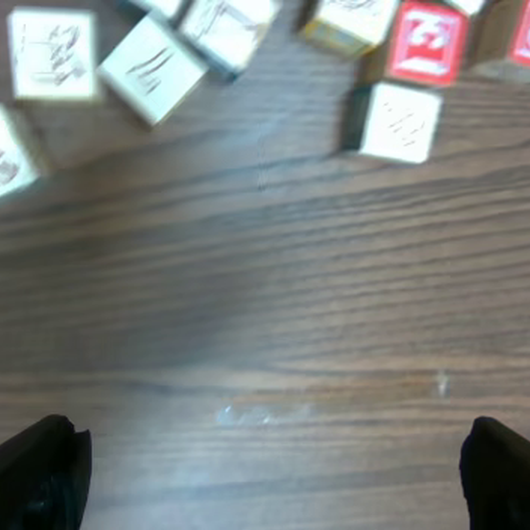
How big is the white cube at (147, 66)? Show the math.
Physical size ≈ 3.0 cm
Opposite edges: (122, 42), (182, 99)
Size in pixels = sqrt((182 - 122)^2 + (99 - 42)^2) = 83 px
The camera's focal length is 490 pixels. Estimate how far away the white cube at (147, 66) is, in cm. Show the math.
Depth = focal length * physical size / size in pixels = 490 * 3.0 / 83 = 17.7 cm
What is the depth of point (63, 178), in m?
0.22
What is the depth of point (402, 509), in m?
0.30
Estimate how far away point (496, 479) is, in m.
0.07
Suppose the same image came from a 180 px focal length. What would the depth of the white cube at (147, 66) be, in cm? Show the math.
Depth = focal length * physical size / size in pixels = 180 * 3.0 / 83 = 6.5 cm
